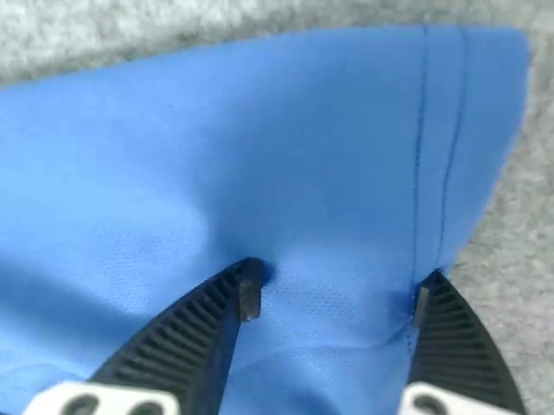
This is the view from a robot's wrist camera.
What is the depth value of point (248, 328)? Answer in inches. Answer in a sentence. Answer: In this image, the depth of point (248, 328) is roughly 5 inches.
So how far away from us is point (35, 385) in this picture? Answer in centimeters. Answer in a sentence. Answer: From where the picture was taken, point (35, 385) is about 14 centimeters away.
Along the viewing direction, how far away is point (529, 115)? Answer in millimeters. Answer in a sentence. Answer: In camera coordinates, point (529, 115) has a depth of 91 millimeters.
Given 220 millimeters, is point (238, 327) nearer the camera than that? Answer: yes
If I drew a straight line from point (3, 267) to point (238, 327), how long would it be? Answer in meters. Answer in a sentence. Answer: Measured in 3D, the distance from point (3, 267) to point (238, 327) is 0.07 meters.
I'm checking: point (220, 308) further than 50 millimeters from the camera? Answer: yes
